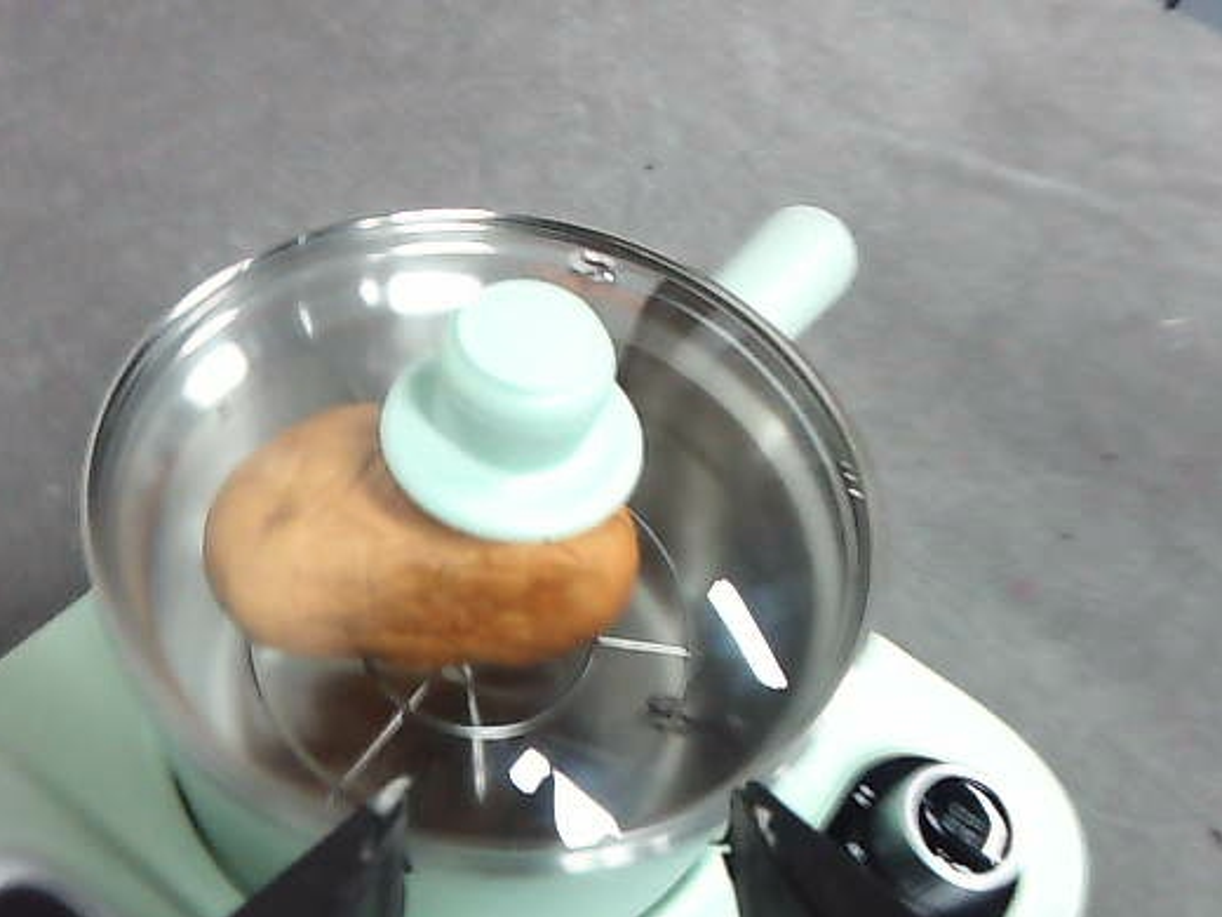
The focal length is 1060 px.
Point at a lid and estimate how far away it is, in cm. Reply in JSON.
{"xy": [238, 377], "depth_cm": 23.0}
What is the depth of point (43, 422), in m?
0.382
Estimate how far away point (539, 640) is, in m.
0.227
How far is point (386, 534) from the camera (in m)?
0.222
